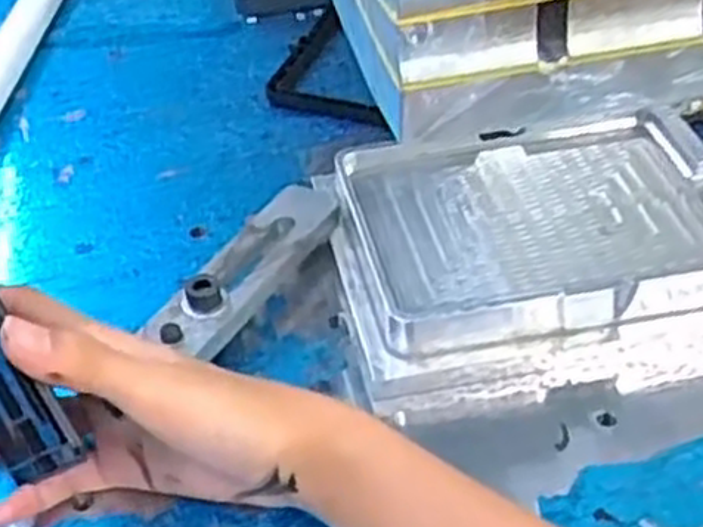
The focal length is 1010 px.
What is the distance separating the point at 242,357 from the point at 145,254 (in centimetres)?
9.4

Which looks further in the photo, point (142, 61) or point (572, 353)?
point (142, 61)

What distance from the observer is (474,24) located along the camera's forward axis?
1.128ft

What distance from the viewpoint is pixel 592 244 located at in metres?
0.473

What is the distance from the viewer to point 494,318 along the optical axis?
44.3 centimetres

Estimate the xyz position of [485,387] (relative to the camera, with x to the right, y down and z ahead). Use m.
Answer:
(0.058, 0.054, 0.447)

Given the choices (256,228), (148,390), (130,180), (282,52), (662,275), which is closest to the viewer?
(148,390)

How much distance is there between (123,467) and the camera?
398mm

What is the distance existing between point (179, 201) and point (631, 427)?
25.8 cm

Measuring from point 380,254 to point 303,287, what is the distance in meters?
0.049

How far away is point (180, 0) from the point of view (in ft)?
2.379

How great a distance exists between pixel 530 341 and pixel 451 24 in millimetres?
162

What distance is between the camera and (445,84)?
1.157 feet

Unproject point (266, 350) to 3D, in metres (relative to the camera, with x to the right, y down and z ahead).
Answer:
(-0.039, 0.040, 0.465)

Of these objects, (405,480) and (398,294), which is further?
(398,294)

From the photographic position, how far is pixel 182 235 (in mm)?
528

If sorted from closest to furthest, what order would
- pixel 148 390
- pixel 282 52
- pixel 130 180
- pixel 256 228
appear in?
pixel 148 390 → pixel 256 228 → pixel 130 180 → pixel 282 52

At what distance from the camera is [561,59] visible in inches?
14.11

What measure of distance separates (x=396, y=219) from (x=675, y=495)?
0.570 ft

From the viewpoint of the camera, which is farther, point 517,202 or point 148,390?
point 517,202

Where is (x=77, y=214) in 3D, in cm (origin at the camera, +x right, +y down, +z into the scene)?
(-15.0, -2.7, 54.4)

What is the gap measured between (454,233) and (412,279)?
0.122 ft

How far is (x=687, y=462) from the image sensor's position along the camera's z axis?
418 millimetres
